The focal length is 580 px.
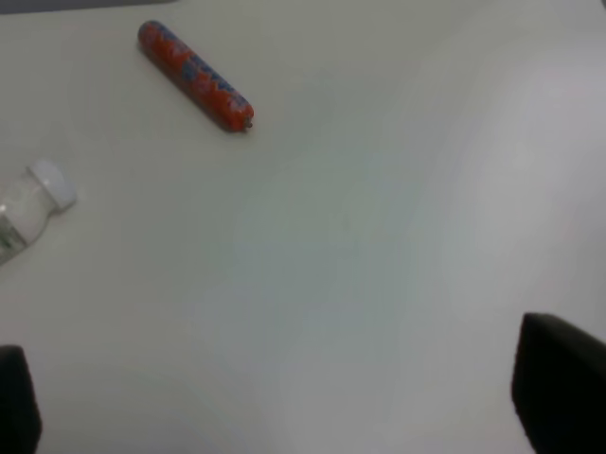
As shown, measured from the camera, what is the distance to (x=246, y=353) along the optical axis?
0.391 metres

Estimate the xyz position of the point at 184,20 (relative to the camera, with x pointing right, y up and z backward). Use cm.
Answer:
(-12.7, 22.3, -59.6)

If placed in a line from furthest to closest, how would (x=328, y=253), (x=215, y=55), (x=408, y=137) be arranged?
(x=215, y=55) > (x=408, y=137) > (x=328, y=253)

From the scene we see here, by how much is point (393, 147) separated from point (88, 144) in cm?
26.1

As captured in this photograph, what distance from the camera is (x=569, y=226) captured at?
44.0 cm

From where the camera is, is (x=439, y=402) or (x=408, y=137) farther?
(x=408, y=137)

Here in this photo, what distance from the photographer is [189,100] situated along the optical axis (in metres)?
0.529

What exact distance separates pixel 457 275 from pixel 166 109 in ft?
0.967

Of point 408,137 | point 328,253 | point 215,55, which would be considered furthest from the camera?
point 215,55

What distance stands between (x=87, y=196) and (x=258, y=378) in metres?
0.212

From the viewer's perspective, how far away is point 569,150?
1.579 ft

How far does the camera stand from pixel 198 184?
0.474m

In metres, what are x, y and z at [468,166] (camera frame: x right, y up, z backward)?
(0.130, 0.059, -0.475)

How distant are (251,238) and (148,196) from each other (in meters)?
0.095

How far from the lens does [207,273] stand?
16.80 inches

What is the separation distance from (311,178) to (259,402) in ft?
0.615

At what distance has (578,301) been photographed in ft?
1.329

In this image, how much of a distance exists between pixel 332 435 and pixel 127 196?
0.249m

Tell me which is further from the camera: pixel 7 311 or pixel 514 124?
pixel 514 124

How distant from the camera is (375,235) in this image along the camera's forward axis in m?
0.441

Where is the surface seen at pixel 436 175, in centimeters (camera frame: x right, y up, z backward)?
(10.3, 5.1, -47.2)

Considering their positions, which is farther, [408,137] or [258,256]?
[408,137]

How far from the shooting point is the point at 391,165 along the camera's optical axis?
0.479 m
